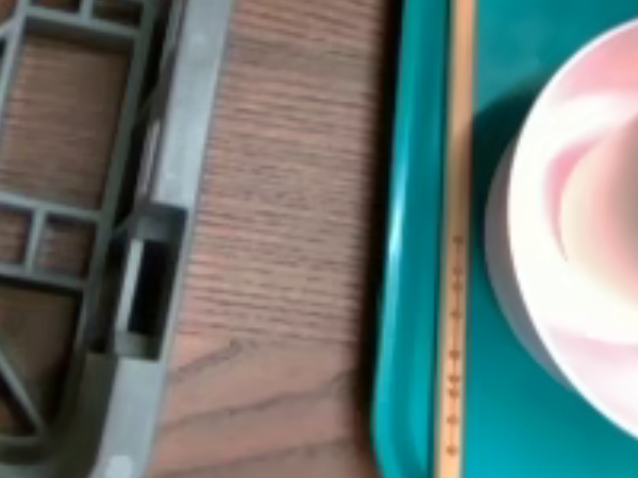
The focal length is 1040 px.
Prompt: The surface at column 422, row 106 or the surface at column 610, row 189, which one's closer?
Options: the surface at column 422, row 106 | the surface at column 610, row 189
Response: the surface at column 610, row 189

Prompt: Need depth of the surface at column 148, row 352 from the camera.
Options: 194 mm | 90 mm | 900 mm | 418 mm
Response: 194 mm

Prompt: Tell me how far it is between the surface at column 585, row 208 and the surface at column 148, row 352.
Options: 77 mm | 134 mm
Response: 134 mm

